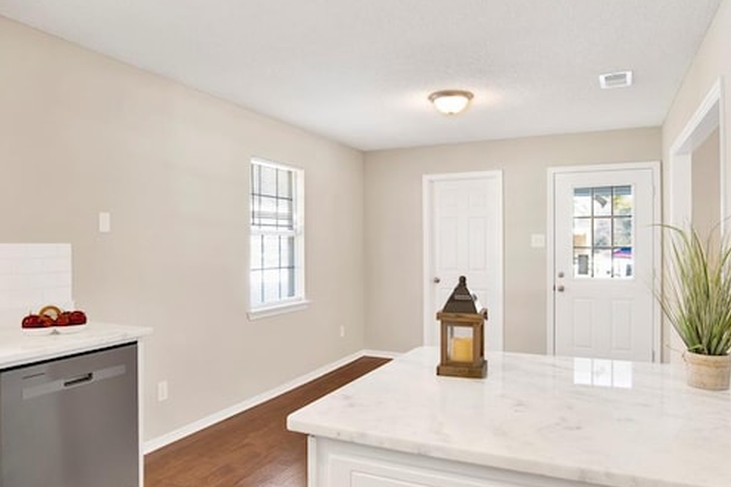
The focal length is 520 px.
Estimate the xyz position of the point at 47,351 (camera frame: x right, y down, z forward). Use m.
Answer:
(-1.23, 0.42, 2.03)

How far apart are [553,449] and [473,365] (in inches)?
20.4

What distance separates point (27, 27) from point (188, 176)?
123cm

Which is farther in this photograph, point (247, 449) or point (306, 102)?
point (306, 102)

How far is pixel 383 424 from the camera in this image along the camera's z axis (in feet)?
3.82

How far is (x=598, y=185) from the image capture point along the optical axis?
4996 millimetres

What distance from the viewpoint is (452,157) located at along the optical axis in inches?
220

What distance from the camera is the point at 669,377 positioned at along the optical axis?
59.6 inches

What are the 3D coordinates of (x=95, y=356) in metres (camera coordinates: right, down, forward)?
(-1.16, 0.49, 2.24)

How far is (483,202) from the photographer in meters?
5.50

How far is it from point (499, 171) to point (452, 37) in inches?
110

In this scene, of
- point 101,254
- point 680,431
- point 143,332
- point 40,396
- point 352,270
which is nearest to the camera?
point 680,431

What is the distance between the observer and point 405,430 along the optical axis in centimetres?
113

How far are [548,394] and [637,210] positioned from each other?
4094mm

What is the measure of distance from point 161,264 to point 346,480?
8.48ft

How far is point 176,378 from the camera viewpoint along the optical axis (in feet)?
11.3

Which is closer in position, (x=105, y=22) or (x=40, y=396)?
(x=40, y=396)

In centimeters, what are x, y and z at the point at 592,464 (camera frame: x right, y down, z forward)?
(43, 41, 95)

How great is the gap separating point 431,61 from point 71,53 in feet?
6.58

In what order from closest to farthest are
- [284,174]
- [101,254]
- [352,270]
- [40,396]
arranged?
[40,396]
[101,254]
[284,174]
[352,270]

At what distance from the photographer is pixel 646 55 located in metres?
3.00

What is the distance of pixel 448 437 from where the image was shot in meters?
1.09

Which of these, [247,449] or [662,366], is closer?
[662,366]
